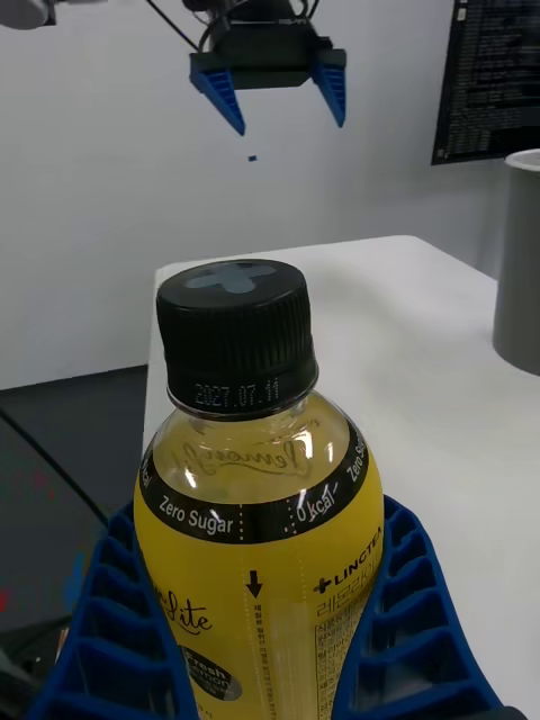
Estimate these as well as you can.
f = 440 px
Operator: Can you tell how far the point at column 243, row 246 is from the camera?
Robot: Roughly 6.0 feet.
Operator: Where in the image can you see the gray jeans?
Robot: I don't see any gray jeans in this image.
Operator: Please determine how far apart the gray bin at column 520, row 261 and the point at column 35, row 201 are.
Robot: Roughly 5.3 feet.
Operator: Tell me how far it is between the point at column 141, row 114 and the point at column 29, row 370.
Robot: Roughly 3.6 feet.
